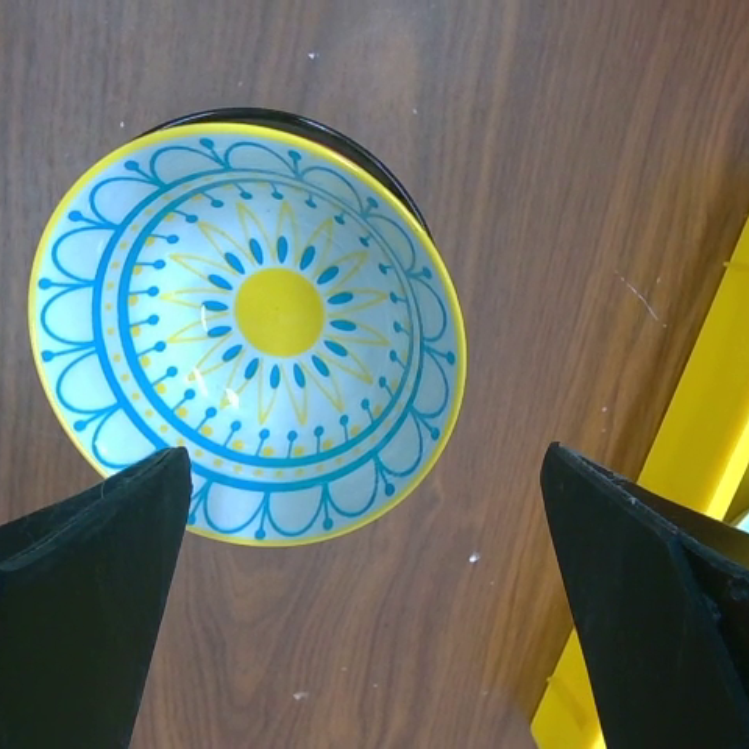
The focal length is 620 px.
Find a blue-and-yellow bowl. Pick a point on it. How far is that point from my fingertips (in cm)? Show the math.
Where the fingertips would meet: at (363, 458), depth: about 14.9 cm
Blue-and-yellow bowl: at (248, 336), depth: about 21.2 cm
Forward = object depth - fingertip depth = 21.2 - 14.9 = 6.3 cm
Right of the fingertips: about -4.0 cm
Down from the fingertips: about -3.4 cm
Distance = sqrt(forward^2 + right^2 + down^2) = sqrt(6.3^2 + (-4.0)^2 + (-3.4)^2) = 8.2 cm
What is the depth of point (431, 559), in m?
0.33
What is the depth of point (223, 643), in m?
0.31
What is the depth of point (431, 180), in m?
0.27
